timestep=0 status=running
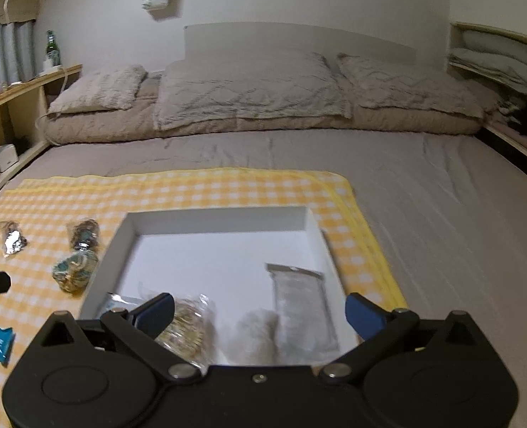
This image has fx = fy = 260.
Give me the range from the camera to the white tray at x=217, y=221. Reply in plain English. It's 44.0 centimetres away.
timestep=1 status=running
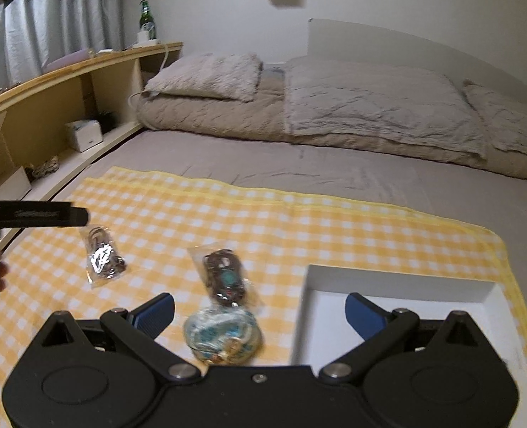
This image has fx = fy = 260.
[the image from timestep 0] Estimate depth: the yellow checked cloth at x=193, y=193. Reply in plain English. 55.4 centimetres.
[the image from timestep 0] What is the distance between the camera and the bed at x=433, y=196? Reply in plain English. The bed at x=433, y=196 sits about 55.4 centimetres away.
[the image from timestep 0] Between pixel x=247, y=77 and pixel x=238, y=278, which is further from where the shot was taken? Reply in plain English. My answer is pixel x=247, y=77.
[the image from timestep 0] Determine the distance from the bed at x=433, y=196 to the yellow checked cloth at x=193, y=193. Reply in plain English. 57.2 centimetres or so.
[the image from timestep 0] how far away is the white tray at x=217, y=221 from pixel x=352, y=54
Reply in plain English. The distance is about 114.0 centimetres.
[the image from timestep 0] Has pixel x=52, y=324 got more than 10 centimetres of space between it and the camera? No.
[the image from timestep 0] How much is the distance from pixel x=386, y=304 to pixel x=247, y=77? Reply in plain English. Around 88.0 centimetres.
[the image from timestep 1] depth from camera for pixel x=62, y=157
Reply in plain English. 67.3 centimetres.
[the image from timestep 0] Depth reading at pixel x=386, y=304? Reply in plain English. Around 32.5 centimetres.
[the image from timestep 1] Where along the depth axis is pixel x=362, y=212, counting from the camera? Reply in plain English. Depth: 48.9 centimetres.
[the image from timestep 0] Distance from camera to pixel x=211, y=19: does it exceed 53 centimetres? Yes.
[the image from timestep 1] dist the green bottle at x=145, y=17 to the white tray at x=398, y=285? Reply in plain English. ~134.1 centimetres
